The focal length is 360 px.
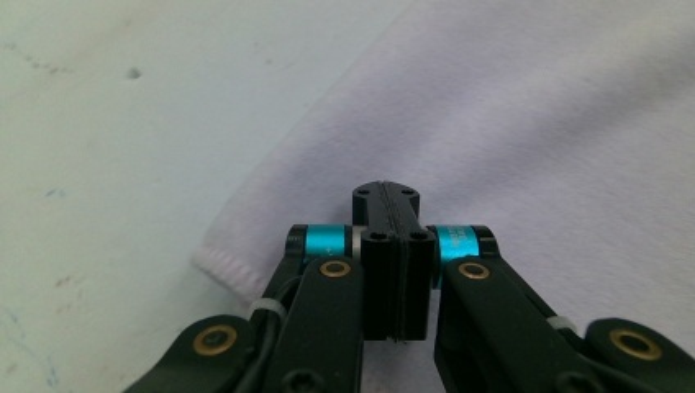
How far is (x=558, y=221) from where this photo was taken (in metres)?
0.12

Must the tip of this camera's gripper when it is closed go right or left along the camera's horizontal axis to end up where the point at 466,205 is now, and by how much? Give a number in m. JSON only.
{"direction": "right", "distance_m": 0.033}

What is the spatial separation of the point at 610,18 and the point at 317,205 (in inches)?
6.46

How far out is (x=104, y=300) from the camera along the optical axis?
11.4cm

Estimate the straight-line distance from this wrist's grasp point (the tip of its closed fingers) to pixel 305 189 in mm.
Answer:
25

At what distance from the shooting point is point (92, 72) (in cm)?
15.4

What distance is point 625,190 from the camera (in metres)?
0.13

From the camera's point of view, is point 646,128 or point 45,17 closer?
point 646,128

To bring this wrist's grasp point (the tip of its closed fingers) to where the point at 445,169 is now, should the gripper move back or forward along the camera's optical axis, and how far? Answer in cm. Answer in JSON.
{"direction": "forward", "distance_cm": 2.0}

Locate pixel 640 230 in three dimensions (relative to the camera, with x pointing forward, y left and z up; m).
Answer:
(0.121, -0.100, -0.012)

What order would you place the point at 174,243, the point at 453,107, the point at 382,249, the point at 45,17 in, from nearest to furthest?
the point at 382,249
the point at 174,243
the point at 453,107
the point at 45,17

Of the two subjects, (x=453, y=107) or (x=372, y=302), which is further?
(x=453, y=107)

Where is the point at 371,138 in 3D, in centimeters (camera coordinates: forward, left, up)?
(13.1, -0.9, 2.1)

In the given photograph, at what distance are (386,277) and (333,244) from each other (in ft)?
0.05

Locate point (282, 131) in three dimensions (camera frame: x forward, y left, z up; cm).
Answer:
(14.1, 2.6, 2.6)

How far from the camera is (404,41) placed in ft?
0.53

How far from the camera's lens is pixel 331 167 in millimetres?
120

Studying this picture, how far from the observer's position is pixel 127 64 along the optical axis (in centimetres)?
15.6

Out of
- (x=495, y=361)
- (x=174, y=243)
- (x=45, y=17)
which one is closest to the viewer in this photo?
(x=495, y=361)

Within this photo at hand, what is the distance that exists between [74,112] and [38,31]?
2.21 inches

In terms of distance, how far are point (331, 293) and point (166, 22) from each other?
0.543ft

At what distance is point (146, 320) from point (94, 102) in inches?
3.80

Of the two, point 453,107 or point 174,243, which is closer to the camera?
point 174,243

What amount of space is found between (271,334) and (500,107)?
127 millimetres

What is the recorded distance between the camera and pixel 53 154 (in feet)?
0.45

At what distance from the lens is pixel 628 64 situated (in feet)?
0.49

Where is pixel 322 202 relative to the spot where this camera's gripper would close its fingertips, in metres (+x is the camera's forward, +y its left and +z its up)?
(-0.002, 0.018, 0.006)
